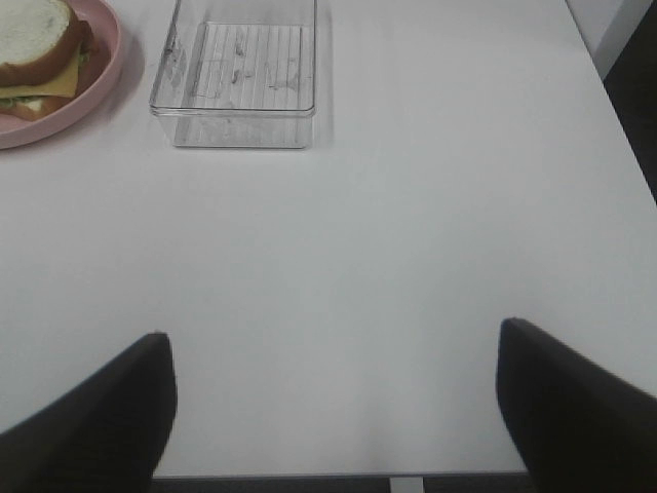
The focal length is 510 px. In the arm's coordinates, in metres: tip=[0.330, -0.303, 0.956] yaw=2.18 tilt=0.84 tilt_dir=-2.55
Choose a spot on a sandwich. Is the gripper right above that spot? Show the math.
Sandwich: at (46, 43)
Where the gripper would land: (314, 443)
Gap right in the image ≈ -0.226 m
Gap up in the image ≈ 0.312 m
Image right, in the arm's axes = (cos(yaw), sin(yaw)) = (cos(2.18), sin(2.18)) = (-0.572, 0.820)
Image up, in the arm's axes = (-sin(yaw), cos(yaw)) = (-0.820, -0.572)
Move = gap right · image right + gap up · image up = -0.226 · (-0.572, 0.820) + 0.312 · (-0.820, -0.572) = (-0.127, -0.364) m
Target = tip + move = (0.330, -0.303) + (-0.127, -0.364) = (0.203, -0.667) m
Distance to move = √((-0.127)² + (-0.364)²) = 0.386 m
Lined up (within 0.02 m)? 0.386 ≥ 0.02, so no
